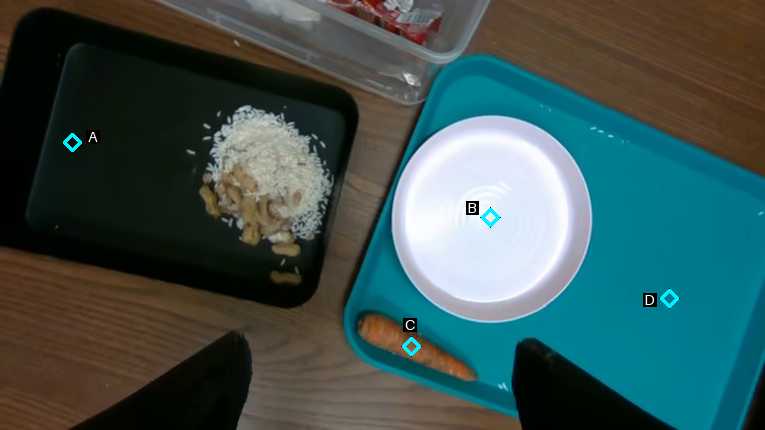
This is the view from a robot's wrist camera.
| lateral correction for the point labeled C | Right. |
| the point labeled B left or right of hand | Right. |
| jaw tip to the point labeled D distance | 42.0 cm. |
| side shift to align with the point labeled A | Left: 27.1 cm. |
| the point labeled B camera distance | 36.9 cm. |
